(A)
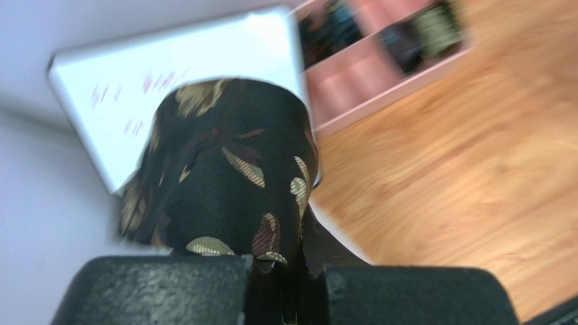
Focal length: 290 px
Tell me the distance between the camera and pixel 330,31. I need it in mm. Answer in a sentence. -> In this image, the depth of pixel 330,31 is roughly 529 millimetres.
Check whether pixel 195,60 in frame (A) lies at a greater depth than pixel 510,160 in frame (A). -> no
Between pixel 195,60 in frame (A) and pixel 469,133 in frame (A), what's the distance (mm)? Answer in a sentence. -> distance from pixel 195,60 in frame (A) to pixel 469,133 in frame (A) is roughly 477 millimetres
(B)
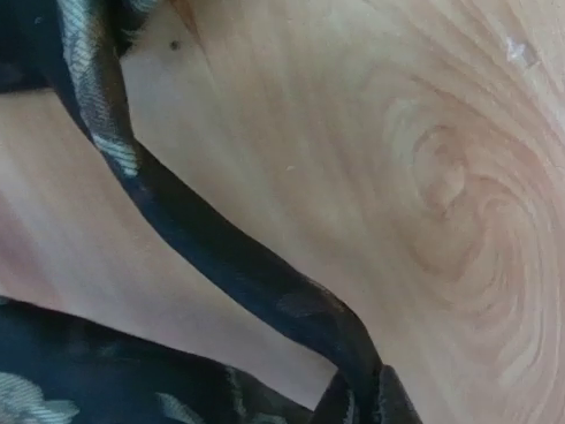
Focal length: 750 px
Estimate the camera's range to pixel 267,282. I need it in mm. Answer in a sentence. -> Pixel 267,282 sits 151 millimetres from the camera.
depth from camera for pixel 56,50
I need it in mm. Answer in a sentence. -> Looking through the camera, pixel 56,50 is about 144 millimetres away.
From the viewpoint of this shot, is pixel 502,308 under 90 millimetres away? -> no
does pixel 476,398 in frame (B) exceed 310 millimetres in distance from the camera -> no
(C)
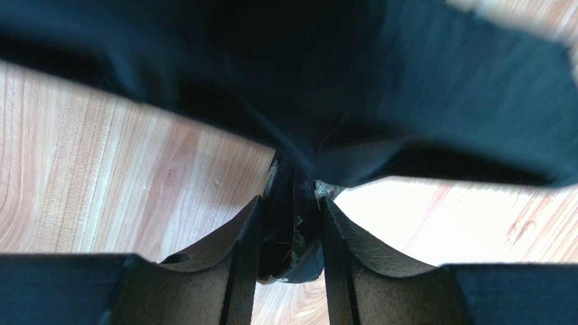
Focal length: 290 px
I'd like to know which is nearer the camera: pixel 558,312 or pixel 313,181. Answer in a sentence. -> Depth-wise, of pixel 558,312 and pixel 313,181, the nearer is pixel 558,312.
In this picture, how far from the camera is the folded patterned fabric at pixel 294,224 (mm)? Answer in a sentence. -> Looking through the camera, the folded patterned fabric at pixel 294,224 is about 132 millimetres away.
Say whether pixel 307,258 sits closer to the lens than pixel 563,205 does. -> yes
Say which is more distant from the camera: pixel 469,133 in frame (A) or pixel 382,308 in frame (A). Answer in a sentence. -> Of pixel 469,133 in frame (A) and pixel 382,308 in frame (A), the one with the larger depth is pixel 469,133 in frame (A).
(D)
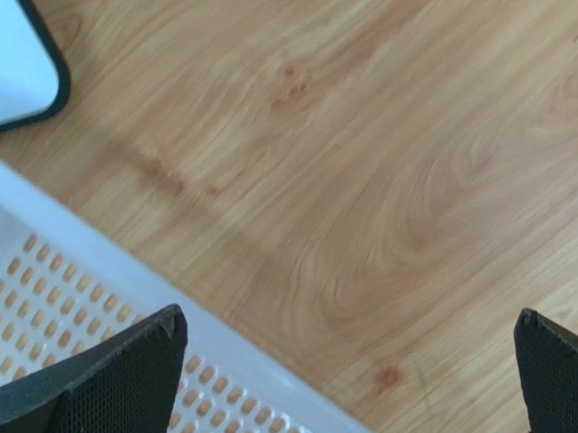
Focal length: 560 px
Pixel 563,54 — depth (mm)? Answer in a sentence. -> The distance between the camera and pixel 563,54 comes out to 296 millimetres.
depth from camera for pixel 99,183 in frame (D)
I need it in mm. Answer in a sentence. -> The estimated depth of pixel 99,183 in frame (D) from the camera is 334 millimetres.
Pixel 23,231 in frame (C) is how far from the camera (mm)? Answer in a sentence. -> Relative to the camera, pixel 23,231 in frame (C) sits at a depth of 143 millimetres.
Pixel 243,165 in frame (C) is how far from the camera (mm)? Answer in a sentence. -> Pixel 243,165 in frame (C) is at a depth of 146 millimetres.
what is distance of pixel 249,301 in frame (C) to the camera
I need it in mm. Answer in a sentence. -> Looking through the camera, pixel 249,301 in frame (C) is about 107 millimetres away.
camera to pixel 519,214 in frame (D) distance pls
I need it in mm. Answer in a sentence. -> From where the picture was taken, pixel 519,214 in frame (D) is about 296 millimetres away.
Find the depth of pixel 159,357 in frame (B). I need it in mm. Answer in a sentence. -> The distance between the lens and pixel 159,357 in frame (B) is 165 millimetres.
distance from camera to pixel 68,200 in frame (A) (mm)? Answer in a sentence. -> Measured from the camera, pixel 68,200 in frame (A) is 509 millimetres away.
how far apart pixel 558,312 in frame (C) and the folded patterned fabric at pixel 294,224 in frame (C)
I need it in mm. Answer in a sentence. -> The folded patterned fabric at pixel 294,224 in frame (C) lies at a distance from pixel 558,312 in frame (C) of about 106 millimetres.
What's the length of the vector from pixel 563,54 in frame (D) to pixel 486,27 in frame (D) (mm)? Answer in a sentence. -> Taking depth into account, pixel 563,54 in frame (D) and pixel 486,27 in frame (D) are 45 millimetres apart.
